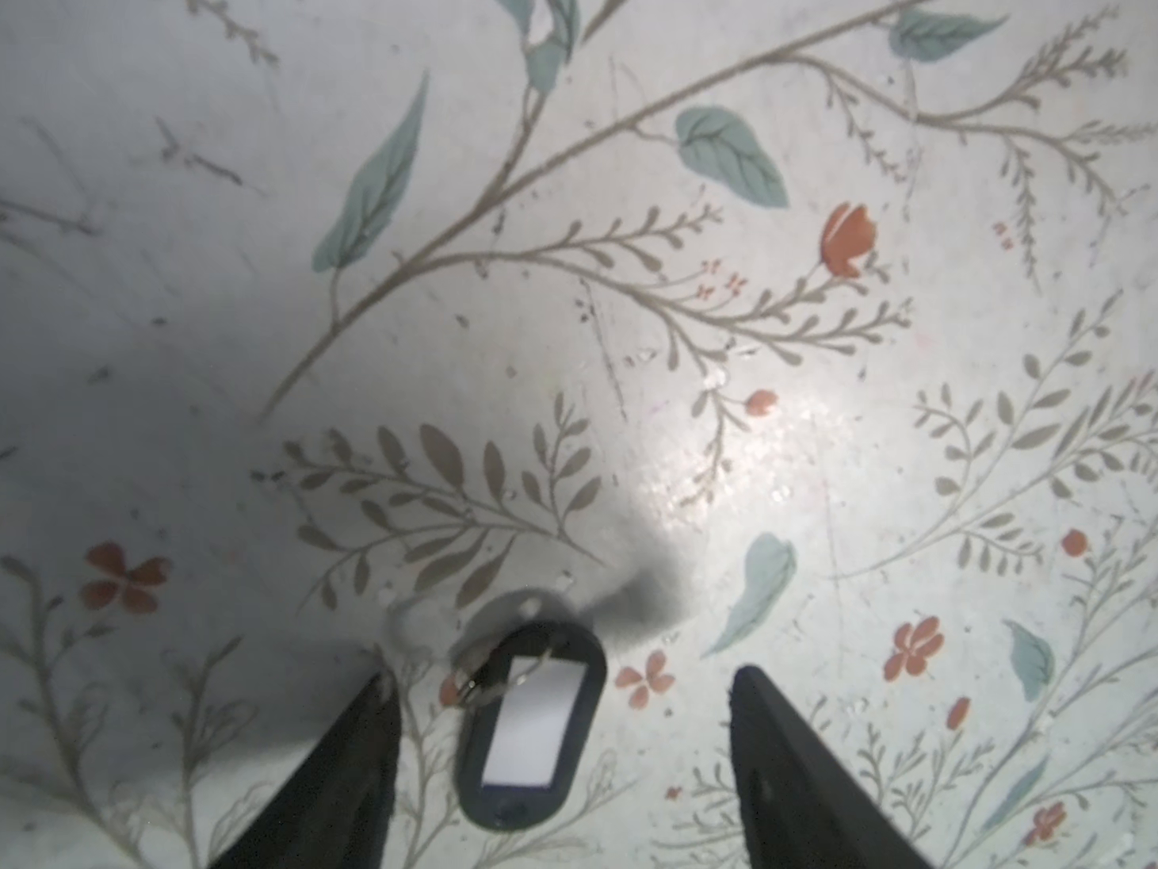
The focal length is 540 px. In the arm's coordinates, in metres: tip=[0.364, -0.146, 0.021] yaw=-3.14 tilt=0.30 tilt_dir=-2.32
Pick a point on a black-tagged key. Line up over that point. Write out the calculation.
Black-tagged key: pixel (526, 728)
Going straight down, the gripper lands at: (555, 685)
Offset right in the image ≈ -0.005 m
Offset up in the image ≈ -0.010 m
Image right, in the arm's axes = (cos(yaw), sin(yaw)) = (cos(-3.14), sin(-3.14)) = (-1.000, -0.002)
Image up, in the arm's axes = (-sin(yaw), cos(yaw)) = (0.002, -1.000)
Move = offset right × image right + offset up × image up = -0.005 × (-1.000, -0.002) + (-0.010) × (0.002, -1.000) = (0.005, 0.010) m
Goal = tip + move = (0.364, -0.146) + (0.005, 0.010) = (0.369, -0.136) m
Length of the move = √(0.005² + 0.010²) = 0.011 m
Lined up before the move (within 0.02 m)? 0.011 < 0.02, so yes
